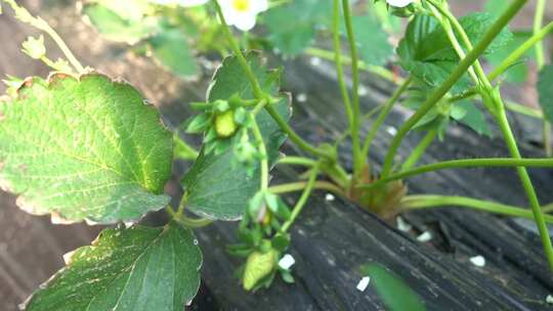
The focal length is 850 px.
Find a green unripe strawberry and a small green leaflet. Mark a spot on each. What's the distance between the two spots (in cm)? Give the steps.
Green unripe strawberry: at (258, 267), depth ~ 30.5 cm
Small green leaflet: at (221, 170), depth ~ 30.5 cm
Gap across the image ~ 3.7 cm
Depth gap = 30.5 - 30.5 = 0.0 cm
Distance = sqrt(gap across the image**2 + depth gap**2) = sqrt(3.7**2 + 0.0**2) = 3.7 cm
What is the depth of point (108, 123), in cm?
29.4
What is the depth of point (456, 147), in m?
0.429
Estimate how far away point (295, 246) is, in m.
0.339
